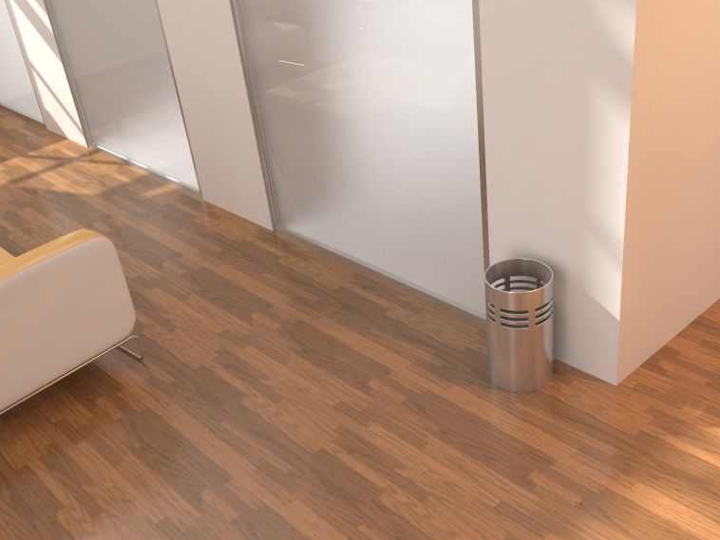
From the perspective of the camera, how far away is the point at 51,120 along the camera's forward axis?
21.2ft

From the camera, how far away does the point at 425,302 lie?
12.6 ft

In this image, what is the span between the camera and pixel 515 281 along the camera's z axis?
10.6 feet

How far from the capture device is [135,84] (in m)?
5.18

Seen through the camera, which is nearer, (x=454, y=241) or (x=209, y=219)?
(x=454, y=241)

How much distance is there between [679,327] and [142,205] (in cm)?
320

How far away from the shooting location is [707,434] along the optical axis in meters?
2.89

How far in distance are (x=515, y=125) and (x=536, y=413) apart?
3.44 feet

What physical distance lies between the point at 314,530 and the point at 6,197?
3.75 m

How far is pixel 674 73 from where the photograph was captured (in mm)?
2743

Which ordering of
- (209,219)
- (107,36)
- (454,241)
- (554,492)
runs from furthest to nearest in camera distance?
(107,36) → (209,219) → (454,241) → (554,492)

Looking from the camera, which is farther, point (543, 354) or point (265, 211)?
point (265, 211)

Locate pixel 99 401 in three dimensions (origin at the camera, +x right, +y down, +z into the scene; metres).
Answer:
(-1.07, 0.54, 3.45)

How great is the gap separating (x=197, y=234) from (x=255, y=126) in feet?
2.48

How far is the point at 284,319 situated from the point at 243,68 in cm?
129

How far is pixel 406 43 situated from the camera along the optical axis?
3273 millimetres

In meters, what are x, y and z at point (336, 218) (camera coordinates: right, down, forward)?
(-0.11, -0.25, 4.14)

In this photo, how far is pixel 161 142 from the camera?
17.2ft

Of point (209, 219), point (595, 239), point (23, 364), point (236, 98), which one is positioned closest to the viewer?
point (595, 239)

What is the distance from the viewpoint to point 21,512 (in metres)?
2.94

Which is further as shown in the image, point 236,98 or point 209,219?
point 209,219

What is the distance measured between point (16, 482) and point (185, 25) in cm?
247

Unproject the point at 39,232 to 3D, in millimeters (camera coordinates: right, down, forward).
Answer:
(-1887, -218, 4958)
